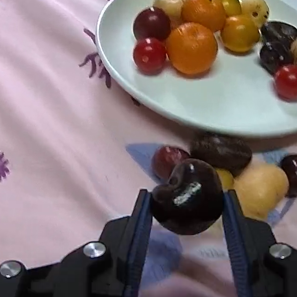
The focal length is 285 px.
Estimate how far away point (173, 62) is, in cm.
25.2
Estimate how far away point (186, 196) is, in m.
0.116
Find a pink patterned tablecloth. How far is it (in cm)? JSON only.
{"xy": [1, 109], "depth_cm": 22.0}
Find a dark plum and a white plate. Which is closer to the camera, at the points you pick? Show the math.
Dark plum: at (186, 203), depth: about 11.5 cm
White plate: at (233, 118), depth: about 24.2 cm
Comparison: 11.5 < 24.2
Closer: dark plum
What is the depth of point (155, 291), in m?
0.154
